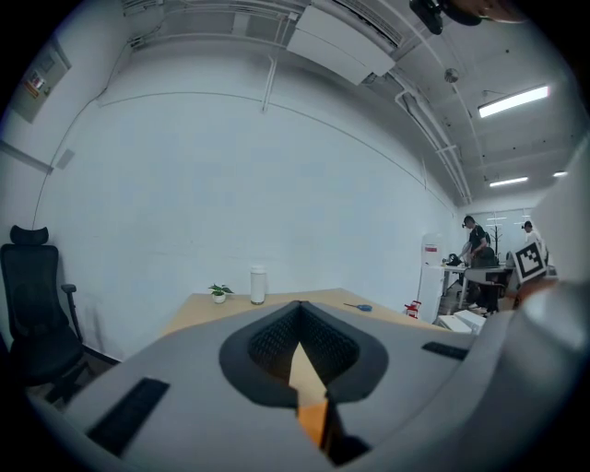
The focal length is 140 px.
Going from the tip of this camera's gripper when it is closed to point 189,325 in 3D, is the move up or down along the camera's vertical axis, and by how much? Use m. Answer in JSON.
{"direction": "down", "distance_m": 0.271}

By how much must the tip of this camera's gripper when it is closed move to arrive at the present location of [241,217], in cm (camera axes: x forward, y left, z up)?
(65.2, 33.1, 15.7)

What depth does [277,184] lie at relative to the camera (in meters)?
0.849

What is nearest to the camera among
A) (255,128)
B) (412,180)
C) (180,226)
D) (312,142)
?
(180,226)

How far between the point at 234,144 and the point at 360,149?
114.4 centimetres

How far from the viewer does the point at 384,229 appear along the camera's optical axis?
1.248m

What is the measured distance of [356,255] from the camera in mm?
1081

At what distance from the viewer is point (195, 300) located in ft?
1.870

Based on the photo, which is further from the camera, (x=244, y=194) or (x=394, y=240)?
(x=394, y=240)

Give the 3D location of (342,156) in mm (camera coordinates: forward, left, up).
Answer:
(1077, -386, 681)

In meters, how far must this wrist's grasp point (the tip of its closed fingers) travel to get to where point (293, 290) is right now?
0.815

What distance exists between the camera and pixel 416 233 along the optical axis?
1.550 meters

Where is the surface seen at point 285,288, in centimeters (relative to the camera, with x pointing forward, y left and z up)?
(84.3, 7.7, -33.4)

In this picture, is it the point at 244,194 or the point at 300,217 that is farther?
the point at 300,217

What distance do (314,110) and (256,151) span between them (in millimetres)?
746

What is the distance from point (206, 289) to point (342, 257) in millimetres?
932

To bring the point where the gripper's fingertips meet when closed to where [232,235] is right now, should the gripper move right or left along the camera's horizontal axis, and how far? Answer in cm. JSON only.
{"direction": "left", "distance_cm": 37.2}

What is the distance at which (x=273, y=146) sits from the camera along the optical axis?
84.6 cm

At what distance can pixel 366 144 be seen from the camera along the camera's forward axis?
4.027 feet

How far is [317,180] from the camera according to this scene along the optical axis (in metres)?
0.965

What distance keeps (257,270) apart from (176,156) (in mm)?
839

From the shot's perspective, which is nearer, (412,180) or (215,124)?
(215,124)

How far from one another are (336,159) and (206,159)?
3.107ft

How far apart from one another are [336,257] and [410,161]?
6.735 feet

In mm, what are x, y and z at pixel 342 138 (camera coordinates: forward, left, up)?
(1096, -411, 885)

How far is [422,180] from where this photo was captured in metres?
1.788

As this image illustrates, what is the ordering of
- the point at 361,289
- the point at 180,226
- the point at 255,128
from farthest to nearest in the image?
the point at 361,289, the point at 255,128, the point at 180,226
